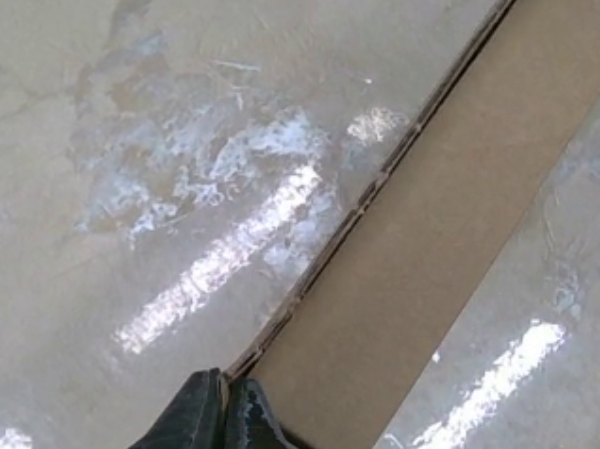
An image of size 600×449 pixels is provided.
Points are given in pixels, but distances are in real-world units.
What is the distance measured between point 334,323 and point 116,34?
0.204 m

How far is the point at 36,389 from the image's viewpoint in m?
0.270

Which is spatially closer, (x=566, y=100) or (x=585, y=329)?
(x=566, y=100)

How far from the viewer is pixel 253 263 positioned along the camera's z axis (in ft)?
0.965

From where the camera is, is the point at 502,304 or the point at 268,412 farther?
the point at 502,304

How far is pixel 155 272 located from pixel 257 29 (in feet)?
0.375

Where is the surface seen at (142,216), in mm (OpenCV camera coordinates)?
(-63, -3, 293)

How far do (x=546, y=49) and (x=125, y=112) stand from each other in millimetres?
177

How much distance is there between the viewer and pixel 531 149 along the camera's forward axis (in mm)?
176

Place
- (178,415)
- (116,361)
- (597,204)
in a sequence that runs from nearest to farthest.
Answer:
(178,415), (116,361), (597,204)

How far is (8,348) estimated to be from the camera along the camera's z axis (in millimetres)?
272

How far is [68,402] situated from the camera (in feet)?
0.886

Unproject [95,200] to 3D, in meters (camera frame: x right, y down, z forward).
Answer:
(-0.082, -0.009, 0.291)

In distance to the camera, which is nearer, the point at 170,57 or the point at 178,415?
the point at 178,415

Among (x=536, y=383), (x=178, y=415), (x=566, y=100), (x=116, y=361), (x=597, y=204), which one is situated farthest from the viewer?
(x=597, y=204)

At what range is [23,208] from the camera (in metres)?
0.286

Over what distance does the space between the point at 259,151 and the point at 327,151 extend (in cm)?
2.8

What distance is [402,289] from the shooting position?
15.8 centimetres

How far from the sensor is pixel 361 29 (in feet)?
1.074

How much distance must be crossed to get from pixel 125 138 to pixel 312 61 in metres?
0.086

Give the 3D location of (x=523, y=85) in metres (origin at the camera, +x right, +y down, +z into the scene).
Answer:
(0.053, -0.033, 0.180)

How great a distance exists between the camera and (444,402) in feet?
0.955

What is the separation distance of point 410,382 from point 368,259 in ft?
0.090
